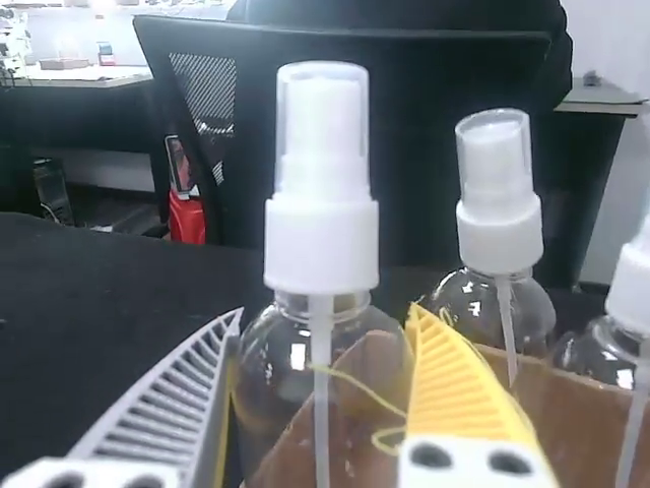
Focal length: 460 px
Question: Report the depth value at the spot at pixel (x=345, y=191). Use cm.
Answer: 9.6 centimetres.

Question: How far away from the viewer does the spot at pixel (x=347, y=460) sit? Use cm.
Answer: 10.0 centimetres.

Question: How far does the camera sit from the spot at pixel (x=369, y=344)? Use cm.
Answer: 10.0 centimetres.

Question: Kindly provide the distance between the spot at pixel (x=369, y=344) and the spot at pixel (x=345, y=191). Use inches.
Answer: 1.3 inches.

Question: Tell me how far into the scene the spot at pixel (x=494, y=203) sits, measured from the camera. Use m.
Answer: 0.136 metres.

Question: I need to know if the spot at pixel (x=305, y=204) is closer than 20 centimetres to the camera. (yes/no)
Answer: Yes.

